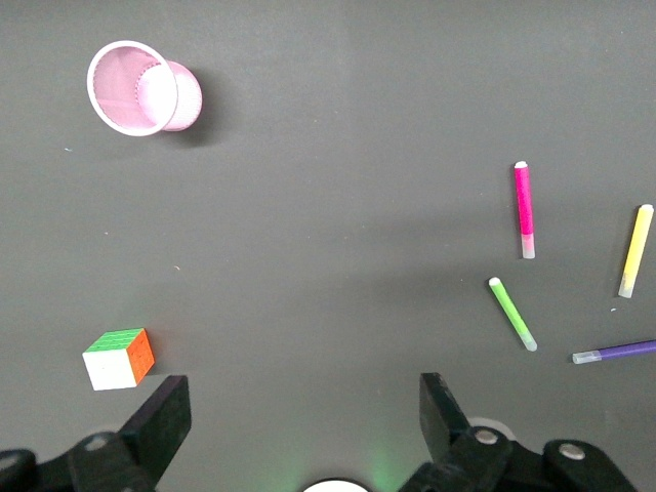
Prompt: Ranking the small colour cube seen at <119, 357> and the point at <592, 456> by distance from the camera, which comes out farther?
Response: small colour cube seen at <119, 357>

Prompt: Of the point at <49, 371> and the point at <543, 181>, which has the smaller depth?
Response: point at <543, 181>

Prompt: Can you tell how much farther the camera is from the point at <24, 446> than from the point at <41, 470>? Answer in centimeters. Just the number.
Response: 54.8

